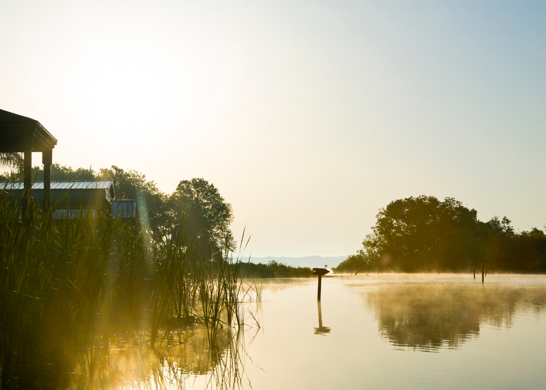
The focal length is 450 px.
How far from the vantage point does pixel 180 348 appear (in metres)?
5.21

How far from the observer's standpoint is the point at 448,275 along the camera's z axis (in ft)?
108

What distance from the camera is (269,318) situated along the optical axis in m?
8.15

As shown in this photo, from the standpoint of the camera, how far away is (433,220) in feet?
139

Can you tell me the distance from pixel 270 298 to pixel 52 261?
8.75 m

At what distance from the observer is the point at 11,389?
3221mm

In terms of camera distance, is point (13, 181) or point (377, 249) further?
point (377, 249)

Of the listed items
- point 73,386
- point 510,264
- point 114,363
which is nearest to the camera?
point 73,386

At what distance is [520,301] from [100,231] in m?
10.4

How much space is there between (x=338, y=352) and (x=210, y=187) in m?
47.6

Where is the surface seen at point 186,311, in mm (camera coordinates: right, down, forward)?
(-1174, 1578, 6148)

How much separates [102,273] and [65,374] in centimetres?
88

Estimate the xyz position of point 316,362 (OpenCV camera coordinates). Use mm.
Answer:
(445, 1721, 4676)

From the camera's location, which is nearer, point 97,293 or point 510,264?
point 97,293

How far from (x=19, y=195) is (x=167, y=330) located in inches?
557

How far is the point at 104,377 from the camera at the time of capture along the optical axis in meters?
3.72

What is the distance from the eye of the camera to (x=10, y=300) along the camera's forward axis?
10.4ft

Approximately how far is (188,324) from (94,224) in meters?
2.35

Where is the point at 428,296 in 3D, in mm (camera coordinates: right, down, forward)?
(4425, 2876, 12883)

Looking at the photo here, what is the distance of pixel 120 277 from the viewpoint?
211 inches

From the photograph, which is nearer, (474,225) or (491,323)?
(491,323)

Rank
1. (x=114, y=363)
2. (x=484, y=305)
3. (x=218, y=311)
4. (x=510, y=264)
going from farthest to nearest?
(x=510, y=264)
(x=484, y=305)
(x=218, y=311)
(x=114, y=363)

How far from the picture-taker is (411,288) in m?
16.7
